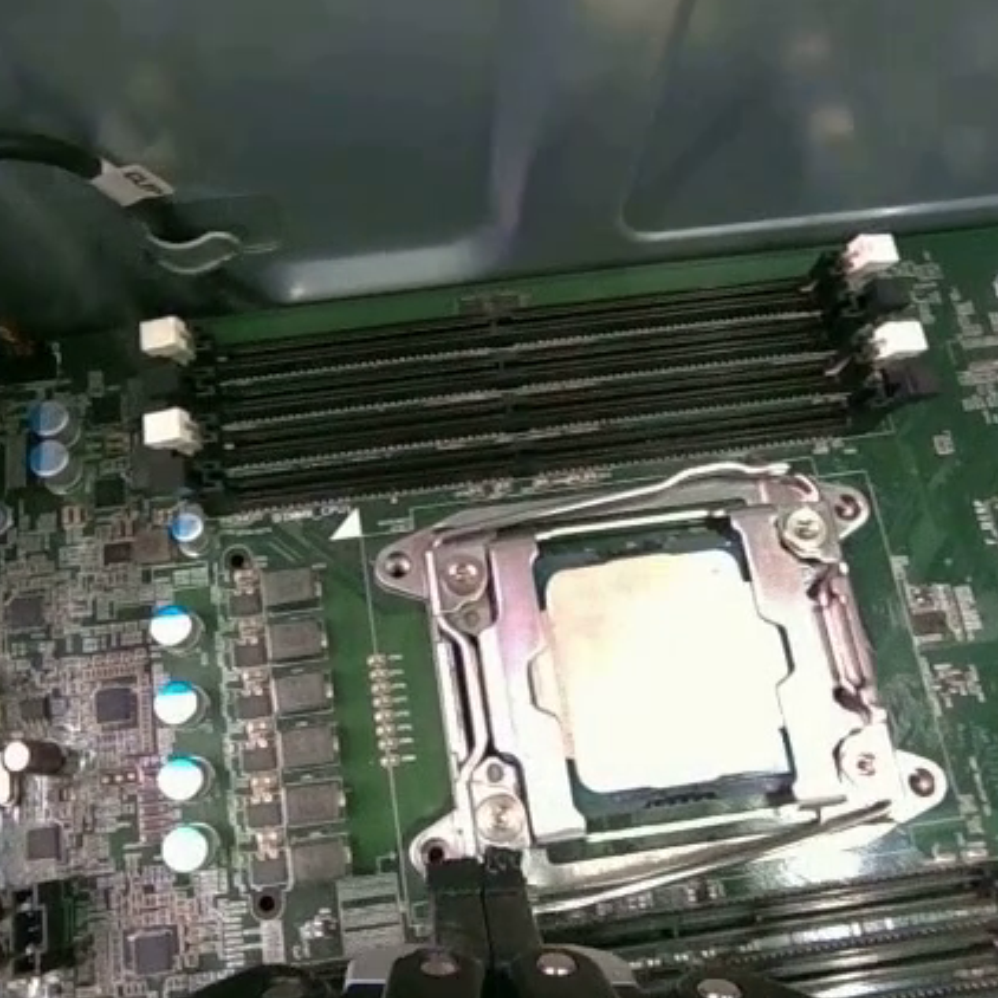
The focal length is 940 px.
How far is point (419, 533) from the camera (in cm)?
19.1
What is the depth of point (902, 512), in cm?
19.5
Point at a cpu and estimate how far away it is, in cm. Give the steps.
Position in the image: (660, 670)
Endpoints: (554, 687), (785, 652)
Size in the image = √((785 − 554)² + (687 − 652)²) = 234 px
Physical size ≈ 4.5 cm
Distance from the camera = focal length × physical size / size in the image = 940 × 4.5 / 234 = 18.1 cm
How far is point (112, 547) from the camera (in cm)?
19.1
